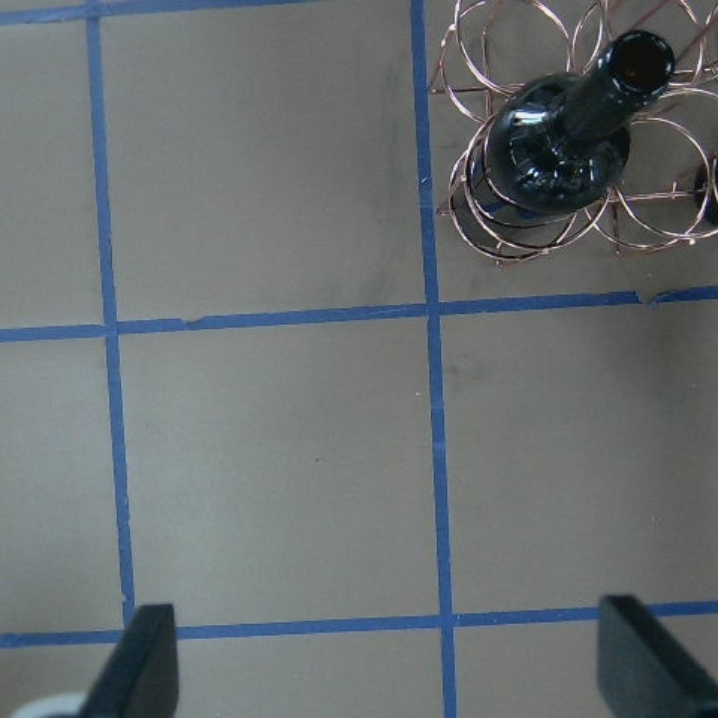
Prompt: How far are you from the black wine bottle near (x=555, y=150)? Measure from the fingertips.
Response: about 25.9 centimetres

